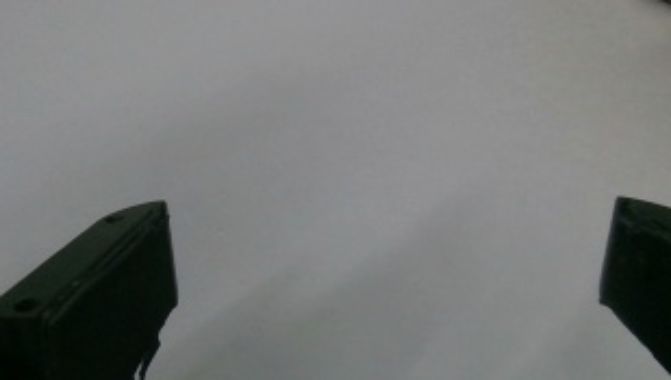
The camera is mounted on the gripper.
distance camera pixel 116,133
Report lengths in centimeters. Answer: 16.1 centimeters
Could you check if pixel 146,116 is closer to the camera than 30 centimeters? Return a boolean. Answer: True
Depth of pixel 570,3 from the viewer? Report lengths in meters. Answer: 0.216 meters
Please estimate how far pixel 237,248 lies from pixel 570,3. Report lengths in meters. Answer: 0.189 meters
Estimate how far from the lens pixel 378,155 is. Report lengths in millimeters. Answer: 162 millimeters
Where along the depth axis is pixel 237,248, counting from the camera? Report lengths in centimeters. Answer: 14.0 centimeters
